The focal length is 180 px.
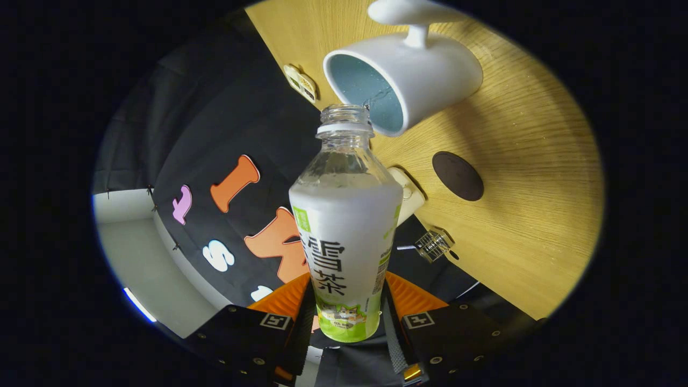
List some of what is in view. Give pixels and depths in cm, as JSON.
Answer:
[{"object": "uncapped tea bottle", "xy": [346, 230], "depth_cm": 7.8}, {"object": "dark coaster", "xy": [457, 175], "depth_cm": 26.9}, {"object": "white mug", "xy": [408, 75], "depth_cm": 5.9}]

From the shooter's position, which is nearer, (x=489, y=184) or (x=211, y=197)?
(x=489, y=184)

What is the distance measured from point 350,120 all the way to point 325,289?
0.386 ft

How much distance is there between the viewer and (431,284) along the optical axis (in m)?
0.714

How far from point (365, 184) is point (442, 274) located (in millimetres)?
889

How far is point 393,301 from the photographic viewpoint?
3.68 inches

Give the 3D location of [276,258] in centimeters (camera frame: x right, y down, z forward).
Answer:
(-31.4, 29.4, 69.2)

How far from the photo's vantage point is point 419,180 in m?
0.412

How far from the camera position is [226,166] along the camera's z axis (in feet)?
2.124

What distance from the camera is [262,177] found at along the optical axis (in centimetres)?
64.9

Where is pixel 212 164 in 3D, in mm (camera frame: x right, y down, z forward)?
(-652, -200, 648)

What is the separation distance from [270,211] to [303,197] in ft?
2.156

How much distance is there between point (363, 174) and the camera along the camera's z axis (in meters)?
0.082

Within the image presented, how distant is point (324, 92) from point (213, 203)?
74.7 centimetres

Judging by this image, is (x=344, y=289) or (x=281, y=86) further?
(x=281, y=86)

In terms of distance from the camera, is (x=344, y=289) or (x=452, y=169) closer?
(x=344, y=289)

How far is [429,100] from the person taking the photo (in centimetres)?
7.3

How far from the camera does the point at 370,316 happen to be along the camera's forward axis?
11.1cm
